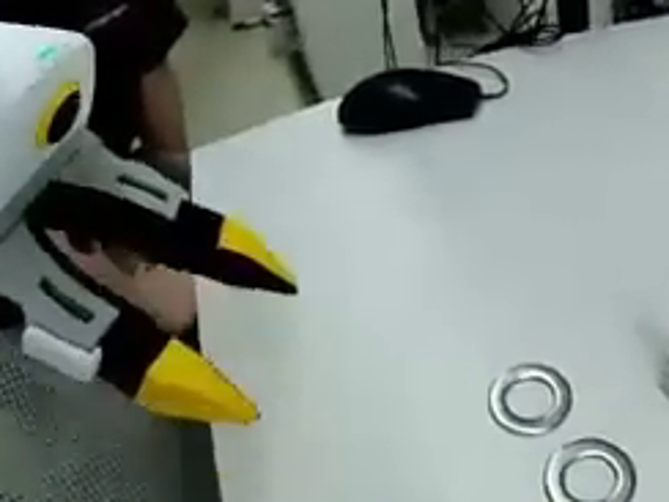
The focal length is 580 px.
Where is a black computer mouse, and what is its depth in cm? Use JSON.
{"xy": [401, 97], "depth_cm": 42.3}
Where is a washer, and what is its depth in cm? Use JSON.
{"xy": [590, 448], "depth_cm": 22.5}
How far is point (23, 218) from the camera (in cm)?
18.8
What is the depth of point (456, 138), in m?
0.411
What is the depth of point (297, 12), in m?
1.937
